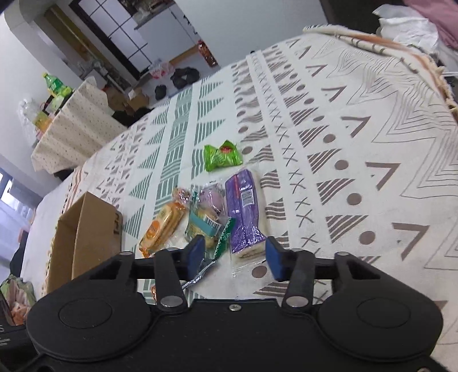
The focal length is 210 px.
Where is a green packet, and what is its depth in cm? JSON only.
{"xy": [226, 155], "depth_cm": 32.1}
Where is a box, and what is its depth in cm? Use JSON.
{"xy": [88, 233], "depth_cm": 29.0}
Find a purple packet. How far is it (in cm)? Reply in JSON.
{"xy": [240, 189], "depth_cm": 25.9}
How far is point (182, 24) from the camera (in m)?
1.915
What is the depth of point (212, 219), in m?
0.245
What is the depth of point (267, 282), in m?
0.208
